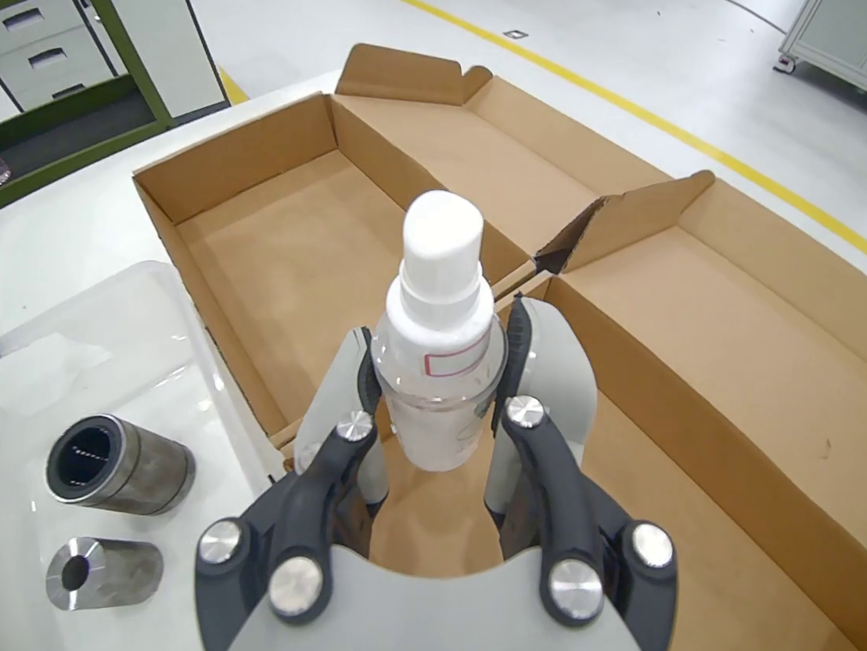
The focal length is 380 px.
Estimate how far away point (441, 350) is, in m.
0.087
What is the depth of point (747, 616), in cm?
20.9
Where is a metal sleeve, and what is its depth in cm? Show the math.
Position in the image: (122, 464)
Opposite edges: (114, 511), (127, 421)
Size in pixels = √((127 − 114)² + (511 − 421)²) = 91 px
Physical size ≈ 5.2 cm
Depth = focal length × physical size ÷ size in pixels = 380 × 5.2 ÷ 91 = 21.7 cm
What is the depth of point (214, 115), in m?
0.498
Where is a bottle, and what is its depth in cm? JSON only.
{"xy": [442, 299], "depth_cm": 8.0}
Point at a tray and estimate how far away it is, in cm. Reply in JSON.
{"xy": [149, 269], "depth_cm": 23.1}
